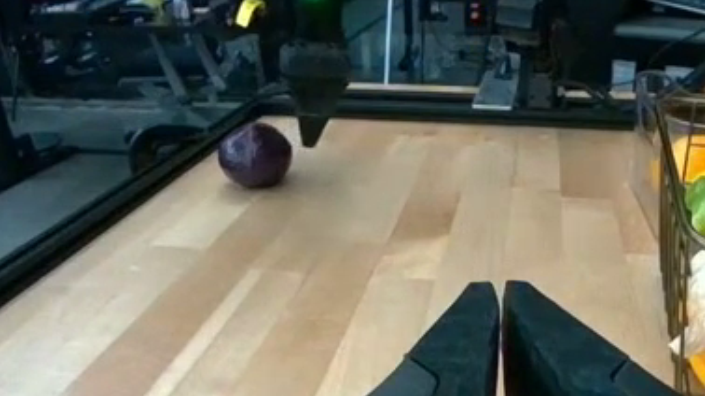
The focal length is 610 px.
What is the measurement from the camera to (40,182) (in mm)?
2728

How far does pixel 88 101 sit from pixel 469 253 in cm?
326.0

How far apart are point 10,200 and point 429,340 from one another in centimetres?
281.8

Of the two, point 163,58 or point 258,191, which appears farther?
point 163,58

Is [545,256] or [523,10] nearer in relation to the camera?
[545,256]

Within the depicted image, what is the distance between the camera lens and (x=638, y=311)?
0.360 metres

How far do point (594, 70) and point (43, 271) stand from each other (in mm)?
859

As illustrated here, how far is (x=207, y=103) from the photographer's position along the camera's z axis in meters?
2.793

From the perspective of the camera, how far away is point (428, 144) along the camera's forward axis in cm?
66.8

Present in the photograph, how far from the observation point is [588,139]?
65.3 cm

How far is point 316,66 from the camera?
492 mm

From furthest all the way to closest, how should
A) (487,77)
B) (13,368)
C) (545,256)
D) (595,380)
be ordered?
(487,77) > (545,256) > (13,368) > (595,380)

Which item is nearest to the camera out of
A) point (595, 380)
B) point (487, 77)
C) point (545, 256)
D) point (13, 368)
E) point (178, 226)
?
point (595, 380)

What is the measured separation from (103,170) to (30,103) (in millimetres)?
873

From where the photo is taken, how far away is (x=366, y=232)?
0.493 metres

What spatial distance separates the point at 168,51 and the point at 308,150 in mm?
2312

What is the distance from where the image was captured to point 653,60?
92.5 cm

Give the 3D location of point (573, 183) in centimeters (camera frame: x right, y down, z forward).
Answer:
(20.9, -1.3, 54.7)

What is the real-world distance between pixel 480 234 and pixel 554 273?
7.9 centimetres

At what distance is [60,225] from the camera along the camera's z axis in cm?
52.2

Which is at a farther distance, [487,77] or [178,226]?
[487,77]

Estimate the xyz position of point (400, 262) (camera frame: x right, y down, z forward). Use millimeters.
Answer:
(36, 47, 443)

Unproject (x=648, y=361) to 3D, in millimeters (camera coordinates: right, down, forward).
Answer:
(167, 93, 319)
